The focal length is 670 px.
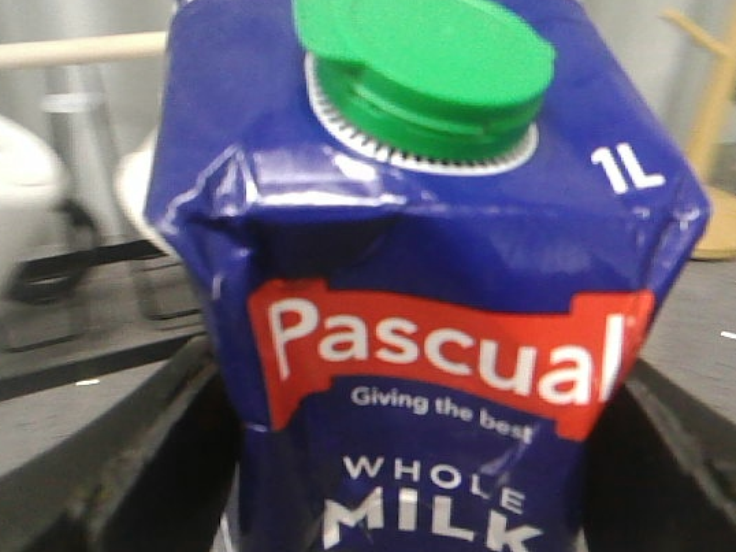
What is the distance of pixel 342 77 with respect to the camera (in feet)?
0.231

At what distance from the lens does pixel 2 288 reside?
0.360 meters

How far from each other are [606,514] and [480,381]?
3.1 cm

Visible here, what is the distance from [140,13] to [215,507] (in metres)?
0.484

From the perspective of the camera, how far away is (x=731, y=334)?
1.396 feet

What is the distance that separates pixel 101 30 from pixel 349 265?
50.0 centimetres

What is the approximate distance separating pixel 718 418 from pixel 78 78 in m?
0.409

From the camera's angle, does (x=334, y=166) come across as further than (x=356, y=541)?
No

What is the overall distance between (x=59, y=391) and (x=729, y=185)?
56.9 centimetres

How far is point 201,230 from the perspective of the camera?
0.224ft

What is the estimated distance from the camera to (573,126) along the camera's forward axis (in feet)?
0.251

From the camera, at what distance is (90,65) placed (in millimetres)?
405

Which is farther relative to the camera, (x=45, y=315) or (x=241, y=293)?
(x=45, y=315)

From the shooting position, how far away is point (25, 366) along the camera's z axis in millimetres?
404

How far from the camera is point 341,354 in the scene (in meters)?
0.080

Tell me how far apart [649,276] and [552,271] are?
1.1cm

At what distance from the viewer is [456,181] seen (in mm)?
69

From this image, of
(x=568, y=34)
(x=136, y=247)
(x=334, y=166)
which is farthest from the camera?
(x=136, y=247)

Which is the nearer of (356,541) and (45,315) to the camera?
(356,541)

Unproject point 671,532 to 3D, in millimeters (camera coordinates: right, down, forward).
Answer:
(35, 30, 80)

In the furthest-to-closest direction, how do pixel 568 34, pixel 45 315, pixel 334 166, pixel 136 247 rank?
pixel 136 247 → pixel 45 315 → pixel 568 34 → pixel 334 166

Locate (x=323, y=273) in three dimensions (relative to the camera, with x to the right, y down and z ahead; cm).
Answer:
(-0.5, 0.0, 7.2)

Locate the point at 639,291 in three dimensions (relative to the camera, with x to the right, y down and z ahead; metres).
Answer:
(0.030, 0.002, 0.072)
